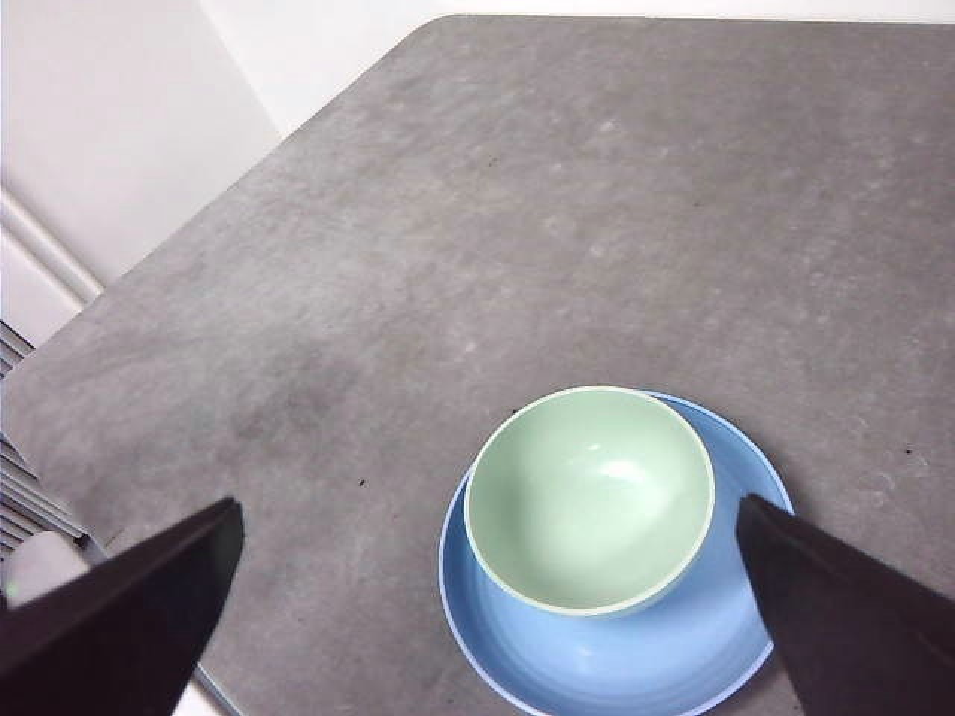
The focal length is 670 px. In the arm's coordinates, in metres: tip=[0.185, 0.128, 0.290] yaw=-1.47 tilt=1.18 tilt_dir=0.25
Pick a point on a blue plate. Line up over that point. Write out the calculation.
Blue plate: pixel (675, 657)
Spot straight below the gripper: below the picture
Offset right in the picture ≈ 0.007 m
Offset up in the picture ≈ 0.070 m
Picture right, in the arm's axes = (cos(yaw), sin(yaw)) = (cos(-1.47), sin(-1.47)) = (0.101, -0.995)
Picture up, in the arm's axes = (-sin(yaw), cos(yaw)) = (0.995, 0.101)
Move = offset right × picture right + offset up × picture up = 0.007 × (0.101, -0.995) + 0.070 × (0.995, 0.101) = (0.070, 0.000) m
Target = tip + move = (0.185, 0.128) + (0.070, 0.000) = (0.255, 0.128) m
Distance to move = √(0.070² + 0.000²) = 0.070 m
Already lined up (within 0.02 m)? 0.070 ≥ 0.02, so no
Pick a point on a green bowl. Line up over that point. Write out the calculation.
Green bowl: pixel (591, 491)
Spot straight below the gripper: below the picture
Offset right in the picture ≈ -0.023 m
Offset up in the picture ≈ 0.168 m
Picture right, in the arm's axes = (cos(yaw), sin(yaw)) = (cos(-1.47), sin(-1.47)) = (0.101, -0.995)
Picture up, in the arm's axes = (-sin(yaw), cos(yaw)) = (0.995, 0.101)
Move = offset right × picture right + offset up × picture up = -0.023 × (0.101, -0.995) + 0.168 × (0.995, 0.101) = (0.165, 0.040) m
Target = tip + move = (0.185, 0.128) + (0.165, 0.040) = (0.350, 0.168) m
Distance to move = √(0.165² + 0.040²) = 0.170 m
Already lined up (within 0.02 m)? 0.170 ≥ 0.02, so no
